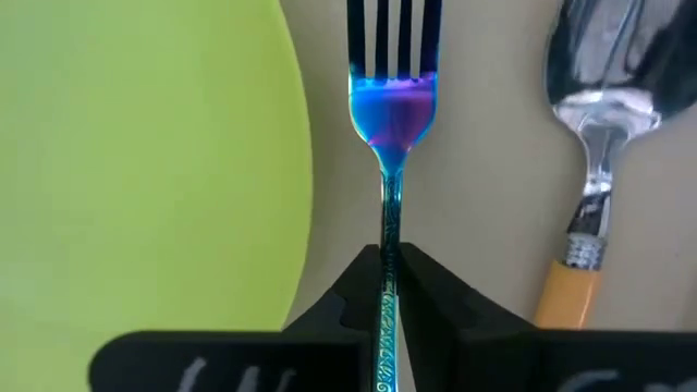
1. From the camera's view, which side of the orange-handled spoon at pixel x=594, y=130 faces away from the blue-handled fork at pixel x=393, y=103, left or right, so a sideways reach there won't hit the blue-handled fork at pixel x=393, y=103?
right
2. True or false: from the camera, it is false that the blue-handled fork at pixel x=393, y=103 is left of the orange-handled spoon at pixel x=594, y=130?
false
